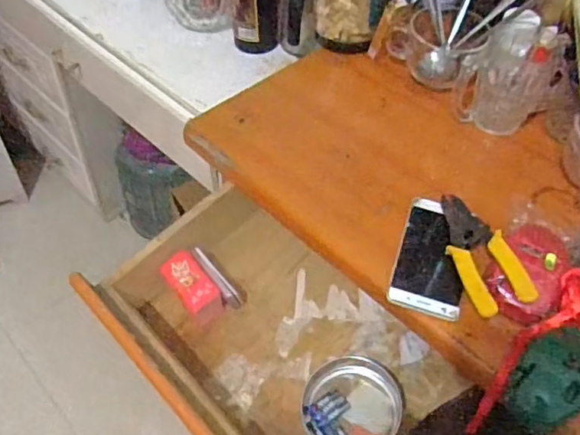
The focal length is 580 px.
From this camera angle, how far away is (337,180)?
0.675 metres

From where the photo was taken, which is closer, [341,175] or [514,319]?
[514,319]

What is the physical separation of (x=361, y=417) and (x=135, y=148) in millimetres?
889

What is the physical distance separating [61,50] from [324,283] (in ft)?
2.192

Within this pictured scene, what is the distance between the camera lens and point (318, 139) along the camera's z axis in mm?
712

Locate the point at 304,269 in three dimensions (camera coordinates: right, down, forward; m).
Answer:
(0.020, 0.071, 0.783)

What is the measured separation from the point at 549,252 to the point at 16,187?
1408 millimetres

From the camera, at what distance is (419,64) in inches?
30.28

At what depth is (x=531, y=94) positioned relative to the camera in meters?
0.687

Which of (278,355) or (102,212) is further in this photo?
(102,212)

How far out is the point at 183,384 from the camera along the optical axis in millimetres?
636

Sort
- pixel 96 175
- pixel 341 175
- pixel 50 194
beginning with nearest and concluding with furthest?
pixel 341 175 < pixel 96 175 < pixel 50 194

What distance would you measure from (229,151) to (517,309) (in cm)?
35.8

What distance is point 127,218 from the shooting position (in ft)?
5.086

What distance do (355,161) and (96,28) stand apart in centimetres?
57.1

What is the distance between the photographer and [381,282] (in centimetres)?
58.3

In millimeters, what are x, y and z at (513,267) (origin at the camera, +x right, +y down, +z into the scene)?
(214, 48, 559)

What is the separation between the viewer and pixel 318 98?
2.487ft

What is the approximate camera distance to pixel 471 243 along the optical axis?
60.2 centimetres

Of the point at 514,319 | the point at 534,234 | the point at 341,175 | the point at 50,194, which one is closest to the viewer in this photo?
the point at 514,319

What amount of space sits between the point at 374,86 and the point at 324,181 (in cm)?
18.0

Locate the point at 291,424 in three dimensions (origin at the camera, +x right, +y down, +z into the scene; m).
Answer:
(0.002, 0.245, 0.687)

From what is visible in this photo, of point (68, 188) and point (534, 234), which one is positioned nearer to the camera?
point (534, 234)
